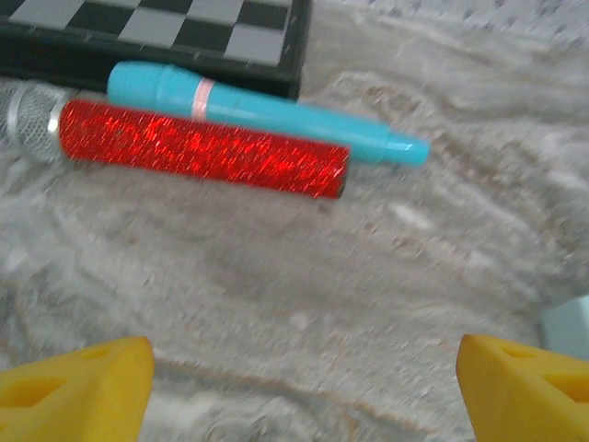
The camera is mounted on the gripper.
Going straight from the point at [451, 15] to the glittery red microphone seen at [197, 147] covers 14 in.
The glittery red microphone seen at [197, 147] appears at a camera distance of 9 in.
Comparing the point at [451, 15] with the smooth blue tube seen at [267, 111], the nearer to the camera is the smooth blue tube seen at [267, 111].
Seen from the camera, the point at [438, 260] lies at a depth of 10 in.
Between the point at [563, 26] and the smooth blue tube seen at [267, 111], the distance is 16 in.
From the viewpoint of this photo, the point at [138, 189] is 10 in away.
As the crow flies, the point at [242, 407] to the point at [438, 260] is 6 in.
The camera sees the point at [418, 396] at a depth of 8 in.
